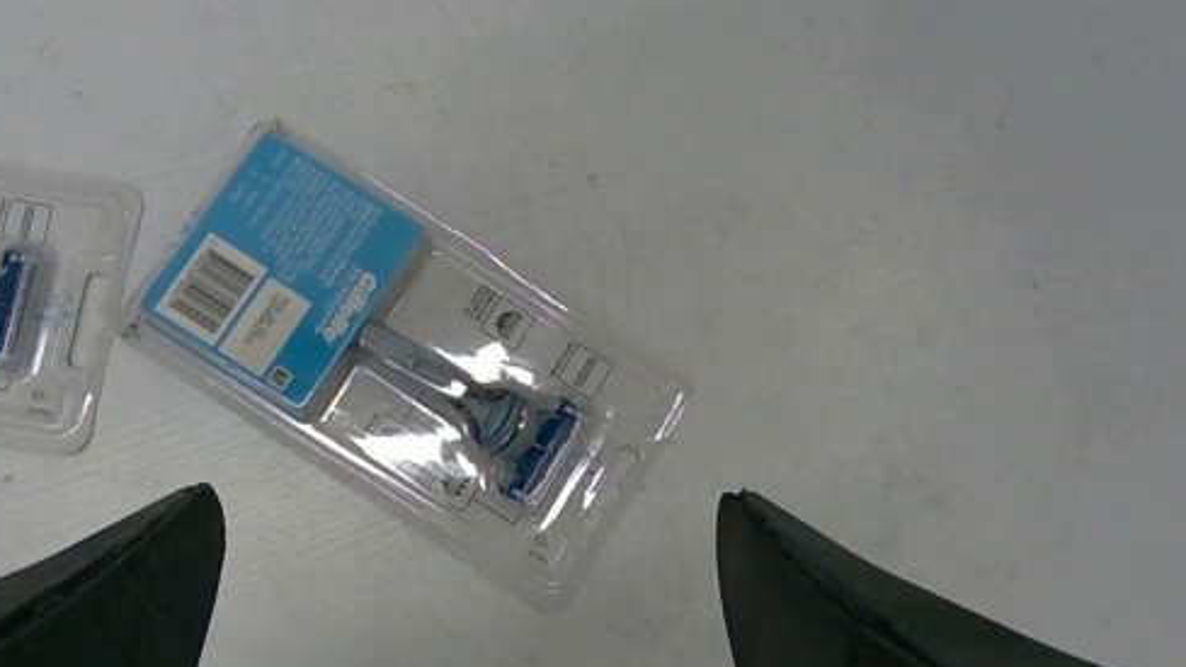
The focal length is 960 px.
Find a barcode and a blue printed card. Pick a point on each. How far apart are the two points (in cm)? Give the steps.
Barcode: pixel (204, 299), depth ≈ 33.3 cm
Blue printed card: pixel (297, 251), depth ≈ 33.9 cm
Difference in the image plane ≈ 3.6 cm
Depth difference = 33.9 - 33.3 = 0.6 cm
Total distance = √(difference in the image plane² + depth difference²) = √(3.6² + 0.6²) = 3.6 cm
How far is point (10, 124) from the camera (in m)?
0.357
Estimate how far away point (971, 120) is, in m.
0.393
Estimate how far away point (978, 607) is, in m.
0.365
